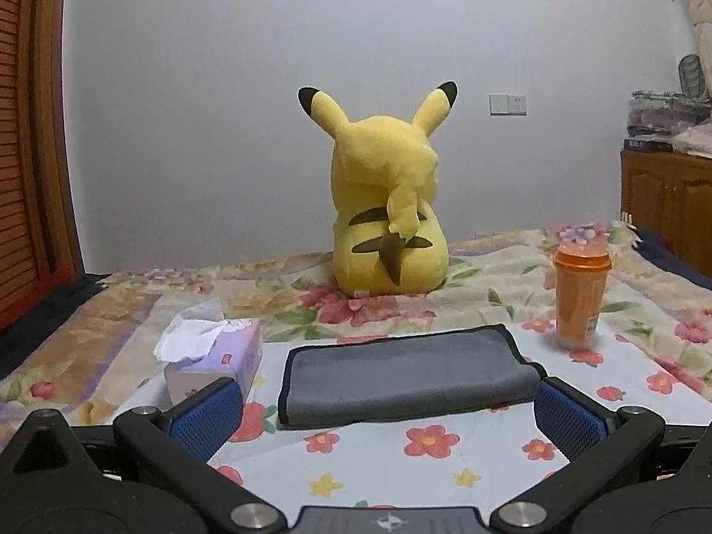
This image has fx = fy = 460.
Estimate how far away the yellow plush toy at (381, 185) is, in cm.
90.4
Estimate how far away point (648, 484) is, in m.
0.062
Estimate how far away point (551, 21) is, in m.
1.708
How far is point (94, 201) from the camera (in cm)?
168.9
